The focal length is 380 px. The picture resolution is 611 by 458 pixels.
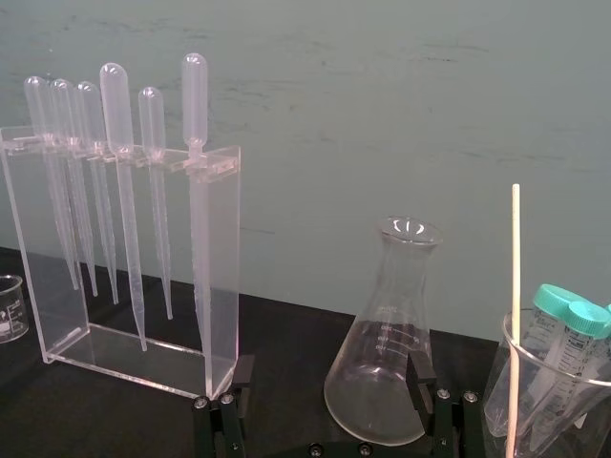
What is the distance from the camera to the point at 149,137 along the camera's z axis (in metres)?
0.222

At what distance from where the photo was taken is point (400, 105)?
0.561 m

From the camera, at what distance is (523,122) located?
53.0cm

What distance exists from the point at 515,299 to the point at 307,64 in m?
0.466

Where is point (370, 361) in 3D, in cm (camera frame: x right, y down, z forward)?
(4.1, 8.4, 24.8)

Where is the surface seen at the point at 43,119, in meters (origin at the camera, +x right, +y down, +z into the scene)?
(-0.177, -0.077, 0.247)

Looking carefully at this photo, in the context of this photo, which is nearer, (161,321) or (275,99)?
(161,321)

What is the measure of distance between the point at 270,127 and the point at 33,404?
48.3 cm

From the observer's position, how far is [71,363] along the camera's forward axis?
0.303m

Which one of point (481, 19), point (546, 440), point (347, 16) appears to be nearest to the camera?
point (546, 440)

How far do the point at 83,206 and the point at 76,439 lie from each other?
0.157 meters

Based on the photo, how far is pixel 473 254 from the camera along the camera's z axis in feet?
2.000

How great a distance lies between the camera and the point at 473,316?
645mm

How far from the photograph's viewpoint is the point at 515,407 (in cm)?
22.8

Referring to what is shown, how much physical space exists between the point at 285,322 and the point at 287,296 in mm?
339

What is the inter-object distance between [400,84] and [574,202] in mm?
311

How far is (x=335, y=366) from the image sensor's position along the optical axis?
11.02 inches

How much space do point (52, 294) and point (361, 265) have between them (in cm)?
47.1

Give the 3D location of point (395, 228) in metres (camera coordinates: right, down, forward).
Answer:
(0.055, -0.004, 0.240)

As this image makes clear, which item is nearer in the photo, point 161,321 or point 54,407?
point 54,407

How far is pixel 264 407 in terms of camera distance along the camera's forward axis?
11.13 inches

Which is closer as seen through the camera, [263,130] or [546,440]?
[546,440]

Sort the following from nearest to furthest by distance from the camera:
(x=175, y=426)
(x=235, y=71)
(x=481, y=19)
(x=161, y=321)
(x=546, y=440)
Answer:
(x=546, y=440), (x=175, y=426), (x=161, y=321), (x=481, y=19), (x=235, y=71)
